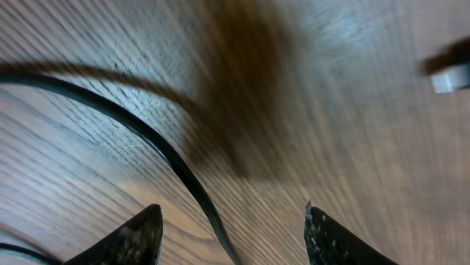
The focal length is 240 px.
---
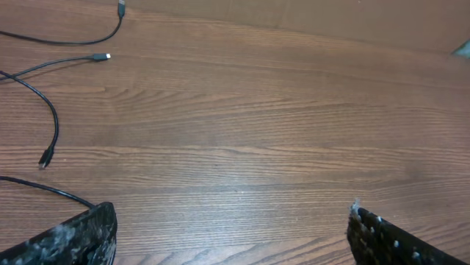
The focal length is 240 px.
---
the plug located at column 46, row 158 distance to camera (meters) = 0.34
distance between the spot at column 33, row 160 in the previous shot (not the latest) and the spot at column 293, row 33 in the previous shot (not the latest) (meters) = 0.12
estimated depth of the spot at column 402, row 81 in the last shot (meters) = 0.67
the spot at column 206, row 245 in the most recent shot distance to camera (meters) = 0.33
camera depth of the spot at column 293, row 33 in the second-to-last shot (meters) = 0.08
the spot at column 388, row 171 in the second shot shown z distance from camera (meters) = 0.48
